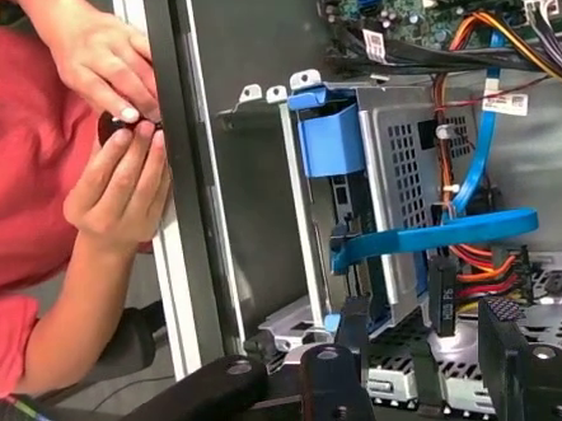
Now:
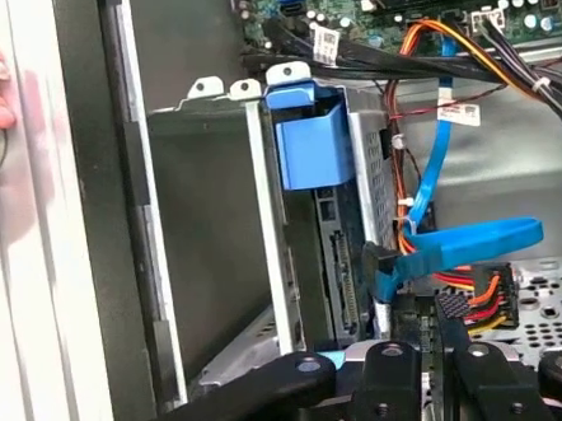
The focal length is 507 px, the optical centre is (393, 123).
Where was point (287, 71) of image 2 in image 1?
[304, 78]
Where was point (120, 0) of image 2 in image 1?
[189, 29]
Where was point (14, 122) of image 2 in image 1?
hidden
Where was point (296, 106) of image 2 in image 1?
[313, 106]
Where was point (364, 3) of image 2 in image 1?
[423, 0]
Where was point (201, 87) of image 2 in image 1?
[247, 92]
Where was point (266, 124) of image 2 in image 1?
[295, 121]
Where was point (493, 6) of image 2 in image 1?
out of view
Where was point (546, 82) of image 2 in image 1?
out of view
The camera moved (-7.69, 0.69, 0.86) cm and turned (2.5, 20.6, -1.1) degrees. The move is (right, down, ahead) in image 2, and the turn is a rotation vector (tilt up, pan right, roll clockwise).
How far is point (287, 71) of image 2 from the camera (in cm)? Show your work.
Match in image 1: (304, 78)
Lens distortion: small
Without the rotation = (304, 78) rotated by (-2.5, -20.6, 1.1) degrees = (95, 92)
Disparity in x = 95 - 287 = -192 px
Pixels from centre = 95 - 393 = -298 px
Depth = (focal length * move right - pixels from centre * move ahead) / disparity = (507 * (-7.69) - (-298) * 0.86) / (-192) = (-3898.83 - (-256.28)) / (-192) = -3642.55 / (-192) = 19.0 cm
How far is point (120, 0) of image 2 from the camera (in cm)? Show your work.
Match in image 1: (189, 29)
Lens distortion: small
Without the rotation = (189, 29) rotated by (-2.5, -20.6, 1.1) degrees = (-66, 24)
Disparity in x = -66 - 120 = -186 px
Pixels from centre = -66 - 393 = -459 px
Depth = (focal length * move right - pixels from centre * move ahead) / disparity = (507 * (-7.69) - (-459) * 0.86) / (-186) = (-3898.83 - (-394.74)) / (-186) = -3504.09 / (-186) = 18.8 cm
